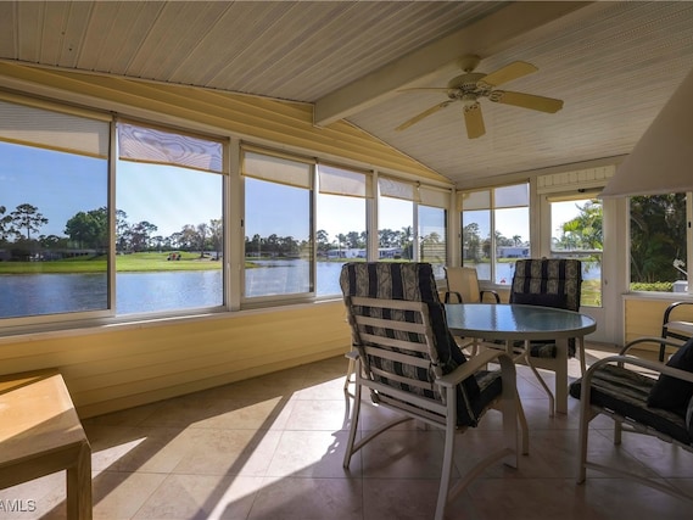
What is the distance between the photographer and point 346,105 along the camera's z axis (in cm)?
338

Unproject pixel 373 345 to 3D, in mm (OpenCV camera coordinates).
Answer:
(140, 452, 1836)

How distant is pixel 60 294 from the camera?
96.8 inches

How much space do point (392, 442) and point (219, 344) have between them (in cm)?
175

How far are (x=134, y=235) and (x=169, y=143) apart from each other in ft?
2.74

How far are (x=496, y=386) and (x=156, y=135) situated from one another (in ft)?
10.1

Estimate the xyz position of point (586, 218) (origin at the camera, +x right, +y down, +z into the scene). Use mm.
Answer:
(3267, -563, 4778)

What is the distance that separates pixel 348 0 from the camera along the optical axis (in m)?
2.02

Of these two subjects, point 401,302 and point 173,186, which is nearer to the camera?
point 401,302

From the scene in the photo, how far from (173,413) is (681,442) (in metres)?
3.00

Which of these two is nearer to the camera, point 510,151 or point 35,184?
point 35,184

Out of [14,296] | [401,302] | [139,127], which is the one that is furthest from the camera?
[139,127]

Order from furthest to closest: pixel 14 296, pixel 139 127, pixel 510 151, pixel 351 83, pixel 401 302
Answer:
pixel 510 151
pixel 351 83
pixel 139 127
pixel 14 296
pixel 401 302

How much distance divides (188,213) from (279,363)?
1.73 metres

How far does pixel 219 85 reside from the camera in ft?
9.97

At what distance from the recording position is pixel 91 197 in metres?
2.57

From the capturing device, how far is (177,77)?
9.06 ft

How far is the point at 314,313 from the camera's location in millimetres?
3856

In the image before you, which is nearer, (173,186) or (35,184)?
(35,184)

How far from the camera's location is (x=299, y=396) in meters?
2.94

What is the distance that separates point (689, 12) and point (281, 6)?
252cm

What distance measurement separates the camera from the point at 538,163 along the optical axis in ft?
16.0

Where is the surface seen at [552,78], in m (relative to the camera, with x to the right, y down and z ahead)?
(1.75, -1.55, 2.98)
